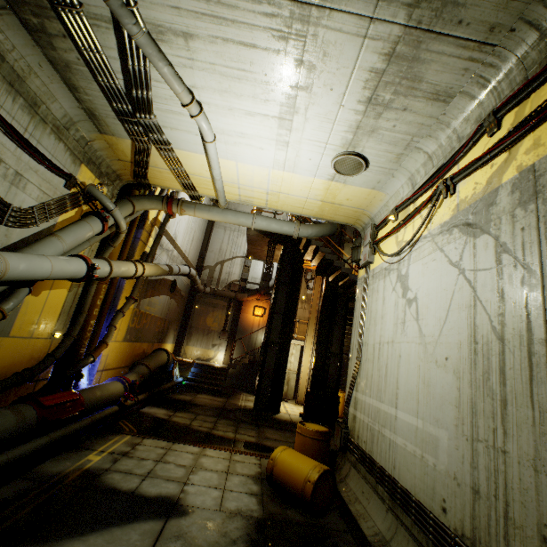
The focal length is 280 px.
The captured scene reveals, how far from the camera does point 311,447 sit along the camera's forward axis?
6250 millimetres

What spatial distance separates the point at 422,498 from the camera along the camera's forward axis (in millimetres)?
4183

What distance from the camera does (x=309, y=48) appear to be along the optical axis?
169 inches

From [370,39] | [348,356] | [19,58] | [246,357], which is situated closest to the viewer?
[370,39]

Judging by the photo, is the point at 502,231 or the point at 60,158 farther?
the point at 60,158

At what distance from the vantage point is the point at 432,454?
4152 millimetres

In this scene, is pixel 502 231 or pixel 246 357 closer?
pixel 502 231

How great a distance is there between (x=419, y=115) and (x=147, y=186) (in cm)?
797

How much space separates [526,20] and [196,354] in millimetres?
20196

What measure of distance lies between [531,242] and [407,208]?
11.5 ft

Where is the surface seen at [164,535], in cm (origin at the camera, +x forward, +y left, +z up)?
(400, 151, -363)

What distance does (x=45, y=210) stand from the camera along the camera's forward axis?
256 inches

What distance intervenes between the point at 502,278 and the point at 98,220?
8.54 metres

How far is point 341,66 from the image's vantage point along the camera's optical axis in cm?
447

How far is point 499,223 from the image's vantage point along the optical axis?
3.71 m

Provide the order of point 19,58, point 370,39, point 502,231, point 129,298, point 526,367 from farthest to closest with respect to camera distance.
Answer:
point 129,298 → point 19,58 → point 370,39 → point 502,231 → point 526,367

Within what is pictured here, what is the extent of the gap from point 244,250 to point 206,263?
2953mm

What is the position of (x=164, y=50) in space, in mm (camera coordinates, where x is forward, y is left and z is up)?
(4778, 1820, 3752)

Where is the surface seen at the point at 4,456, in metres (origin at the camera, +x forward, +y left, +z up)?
(4.73, 4.38, -2.99)

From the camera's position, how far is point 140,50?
15.4ft

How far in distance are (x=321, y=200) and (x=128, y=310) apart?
29.0ft

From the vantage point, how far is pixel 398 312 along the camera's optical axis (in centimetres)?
602

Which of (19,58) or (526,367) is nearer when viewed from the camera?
(526,367)
